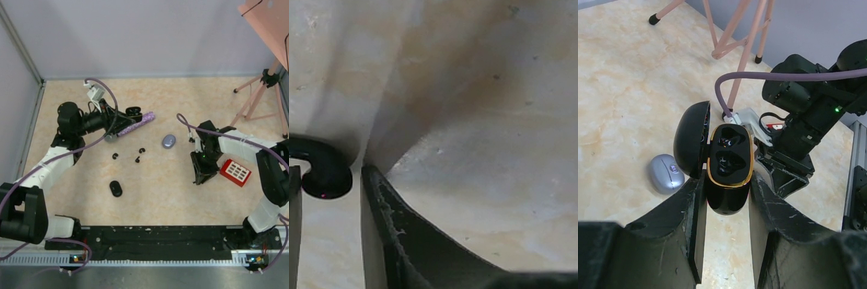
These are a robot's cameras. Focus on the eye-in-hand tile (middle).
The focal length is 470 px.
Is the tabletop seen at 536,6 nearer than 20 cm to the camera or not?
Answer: yep
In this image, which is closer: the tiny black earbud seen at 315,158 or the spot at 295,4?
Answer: the spot at 295,4
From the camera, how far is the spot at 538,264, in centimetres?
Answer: around 17.5 cm
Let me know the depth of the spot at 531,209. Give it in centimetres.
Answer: around 15.0 cm
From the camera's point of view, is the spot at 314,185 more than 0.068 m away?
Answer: yep
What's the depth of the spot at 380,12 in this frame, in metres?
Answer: around 0.101 m
